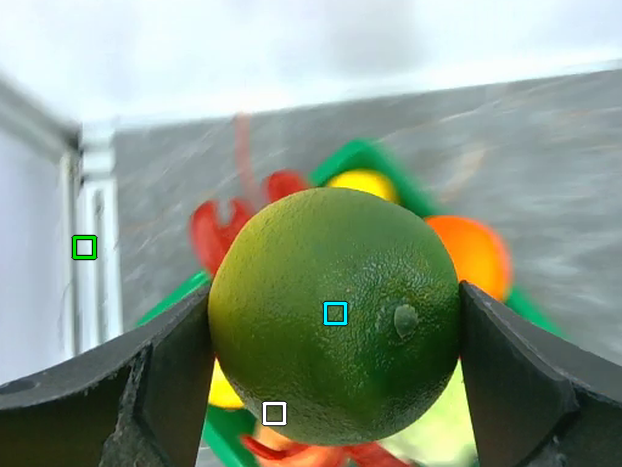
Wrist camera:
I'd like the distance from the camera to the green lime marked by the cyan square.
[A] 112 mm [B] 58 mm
A
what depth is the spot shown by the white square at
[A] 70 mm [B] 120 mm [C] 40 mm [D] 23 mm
B
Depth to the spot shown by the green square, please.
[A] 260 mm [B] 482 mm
B
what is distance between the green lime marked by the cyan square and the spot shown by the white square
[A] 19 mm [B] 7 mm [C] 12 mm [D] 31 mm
D
